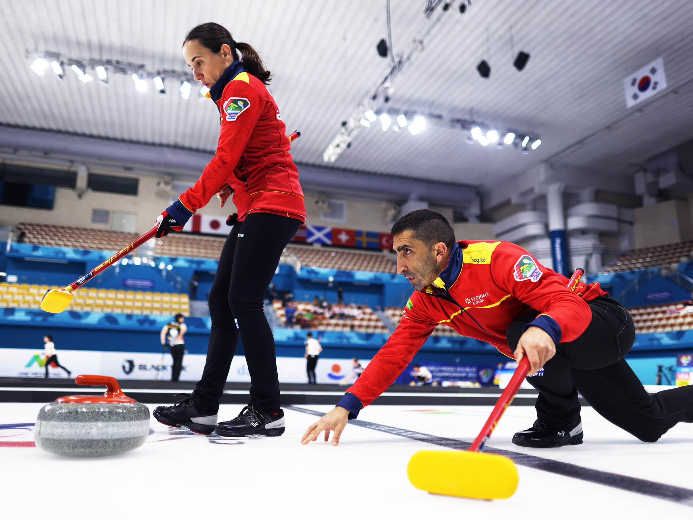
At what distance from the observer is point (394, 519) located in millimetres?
652

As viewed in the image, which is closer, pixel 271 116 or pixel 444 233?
pixel 444 233

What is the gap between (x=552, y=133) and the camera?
12584 mm

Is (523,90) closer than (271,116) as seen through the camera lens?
No

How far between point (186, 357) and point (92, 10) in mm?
7128

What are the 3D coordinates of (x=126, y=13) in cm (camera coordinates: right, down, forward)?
(-382, -428, 817)

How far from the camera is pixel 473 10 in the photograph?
808 cm

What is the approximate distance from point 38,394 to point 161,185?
1336 centimetres

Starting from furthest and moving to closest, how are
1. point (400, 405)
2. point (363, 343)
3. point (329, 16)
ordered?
point (363, 343) > point (329, 16) > point (400, 405)

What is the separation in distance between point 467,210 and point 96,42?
41.4 ft

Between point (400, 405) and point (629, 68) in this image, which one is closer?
point (400, 405)

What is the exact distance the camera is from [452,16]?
7.35 metres

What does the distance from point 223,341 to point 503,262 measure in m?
1.06

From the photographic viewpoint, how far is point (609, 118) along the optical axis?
11819 millimetres

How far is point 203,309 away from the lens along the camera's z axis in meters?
12.5

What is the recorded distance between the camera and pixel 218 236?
15374mm

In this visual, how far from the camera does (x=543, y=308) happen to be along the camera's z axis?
4.19ft

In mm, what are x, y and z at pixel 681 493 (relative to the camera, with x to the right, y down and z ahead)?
(560, 391, 824)

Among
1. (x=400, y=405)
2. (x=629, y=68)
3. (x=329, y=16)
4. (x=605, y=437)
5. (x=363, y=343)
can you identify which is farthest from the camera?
(x=363, y=343)

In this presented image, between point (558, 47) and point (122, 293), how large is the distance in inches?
436

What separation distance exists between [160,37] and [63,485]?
9693 mm

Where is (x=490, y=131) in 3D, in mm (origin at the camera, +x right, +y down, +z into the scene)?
(3324, -2984, 11248)

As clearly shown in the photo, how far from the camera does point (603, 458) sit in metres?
1.22
